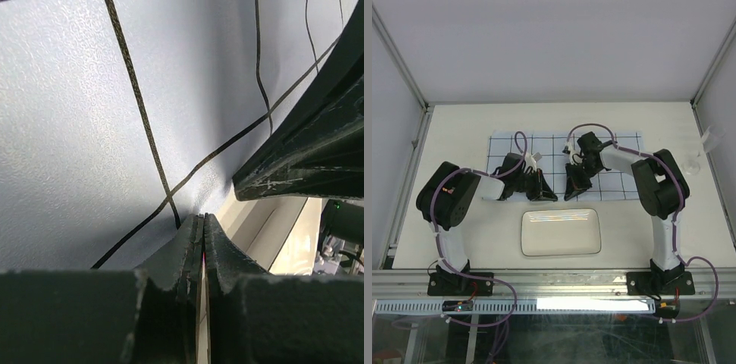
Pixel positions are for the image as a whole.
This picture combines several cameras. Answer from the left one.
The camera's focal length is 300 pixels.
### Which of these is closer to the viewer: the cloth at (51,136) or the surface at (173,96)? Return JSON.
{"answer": "cloth at (51,136)"}

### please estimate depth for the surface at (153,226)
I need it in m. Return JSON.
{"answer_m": 0.129}

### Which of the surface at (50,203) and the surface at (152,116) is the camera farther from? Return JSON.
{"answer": "surface at (152,116)"}

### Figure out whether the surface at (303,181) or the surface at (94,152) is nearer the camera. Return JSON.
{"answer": "surface at (94,152)"}

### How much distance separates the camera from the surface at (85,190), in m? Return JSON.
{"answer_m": 0.098}

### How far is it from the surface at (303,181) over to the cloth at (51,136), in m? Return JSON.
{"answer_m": 0.118}

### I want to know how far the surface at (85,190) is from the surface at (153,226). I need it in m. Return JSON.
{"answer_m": 0.039}

